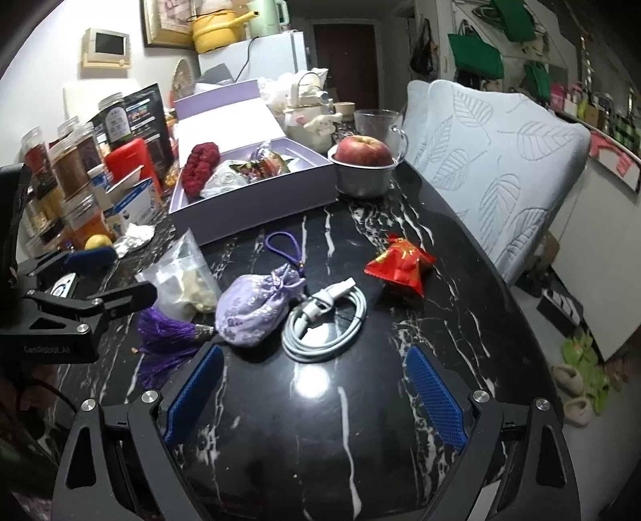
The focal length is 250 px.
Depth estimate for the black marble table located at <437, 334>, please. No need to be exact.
0.18 metres.
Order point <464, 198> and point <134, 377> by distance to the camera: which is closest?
Point <134, 377>.
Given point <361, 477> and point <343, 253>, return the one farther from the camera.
Point <343, 253>.
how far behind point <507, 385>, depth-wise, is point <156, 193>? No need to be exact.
0.26 metres.
